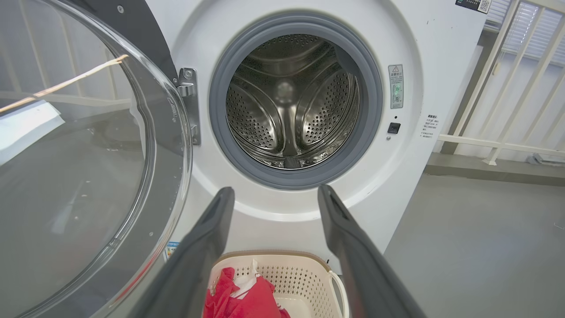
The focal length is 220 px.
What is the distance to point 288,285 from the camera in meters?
0.532

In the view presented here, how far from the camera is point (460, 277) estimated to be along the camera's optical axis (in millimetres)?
639

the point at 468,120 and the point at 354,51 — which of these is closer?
the point at 354,51

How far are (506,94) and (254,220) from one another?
1.449 m

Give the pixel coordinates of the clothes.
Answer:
(247, 298)

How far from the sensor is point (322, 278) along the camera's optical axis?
487mm

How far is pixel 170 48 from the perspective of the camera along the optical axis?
31.5 cm

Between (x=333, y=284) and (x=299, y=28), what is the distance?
1.599ft

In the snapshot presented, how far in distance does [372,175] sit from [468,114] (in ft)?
3.664

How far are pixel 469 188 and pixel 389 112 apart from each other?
3.609 feet

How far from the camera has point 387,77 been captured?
0.379 metres

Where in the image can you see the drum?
[291,101]

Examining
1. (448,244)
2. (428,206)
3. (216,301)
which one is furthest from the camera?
(428,206)

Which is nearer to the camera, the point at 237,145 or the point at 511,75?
the point at 237,145

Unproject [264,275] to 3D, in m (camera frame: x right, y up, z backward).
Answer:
(-0.040, -0.292, -0.517)

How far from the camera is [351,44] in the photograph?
0.347 m

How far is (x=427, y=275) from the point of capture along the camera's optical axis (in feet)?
2.095

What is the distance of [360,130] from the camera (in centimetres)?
43.0

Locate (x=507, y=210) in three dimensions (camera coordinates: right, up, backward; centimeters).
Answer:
(105.9, -26.8, -97.4)
